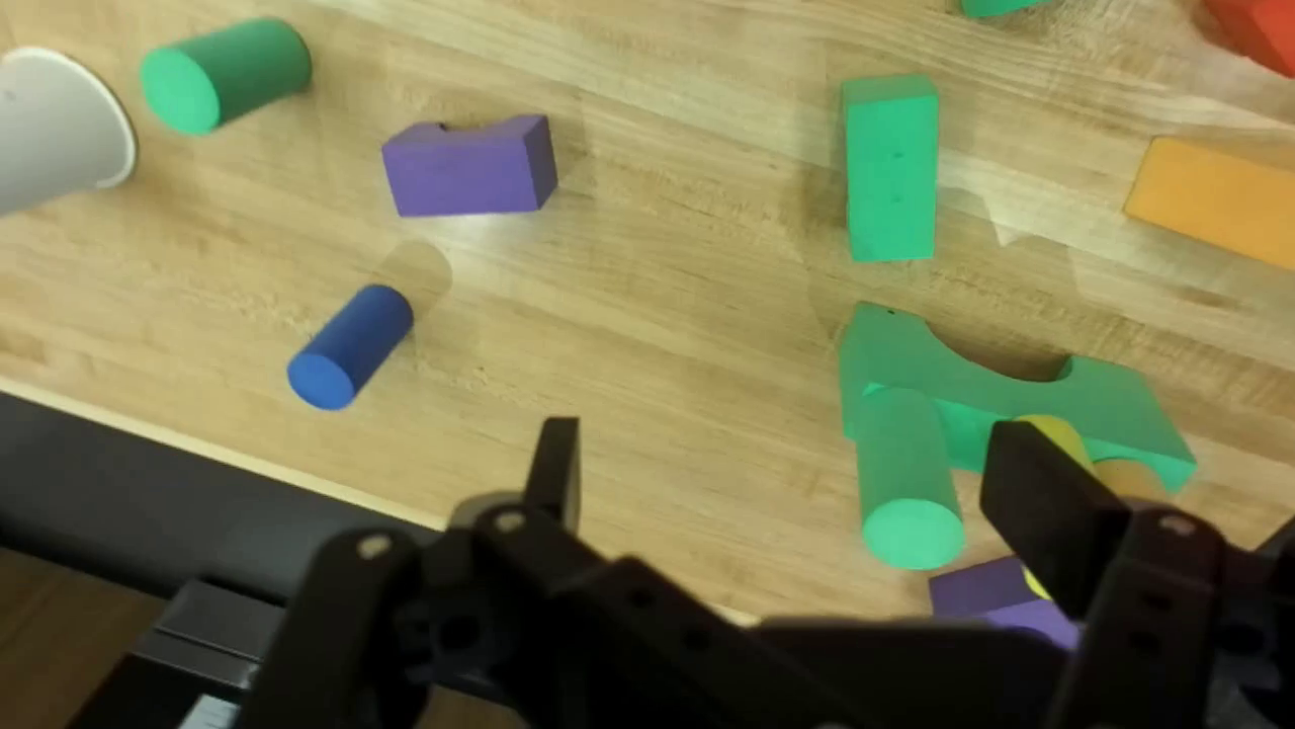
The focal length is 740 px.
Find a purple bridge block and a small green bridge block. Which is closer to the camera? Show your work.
Purple bridge block: at (471, 172), depth ~ 35.6 cm
Small green bridge block: at (890, 172), depth ~ 32.4 cm
Comparison: 32.4 < 35.6
Closer to the camera: small green bridge block
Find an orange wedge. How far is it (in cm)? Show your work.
Pixel: (1214, 196)
Edges: (1208, 243), (1234, 156)
Size in the image = sqrt((1234 - 1208)**2 + (243 - 156)**2) = 91 px
Physical size ~ 3.7 cm
Depth = focal length * physical size / size in the image = 740 * 3.7 / 91 = 30.1 cm
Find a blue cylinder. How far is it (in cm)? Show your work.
Pixel: (349, 349)
Edges: (303, 399), (404, 296)
Size in the image = sqrt((404 - 303)**2 + (399 - 296)**2) = 144 px
Physical size ~ 8.5 cm
Depth = focal length * physical size / size in the image = 740 * 8.5 / 144 = 43.7 cm
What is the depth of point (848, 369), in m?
0.38
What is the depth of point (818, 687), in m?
0.07
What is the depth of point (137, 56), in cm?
39.8
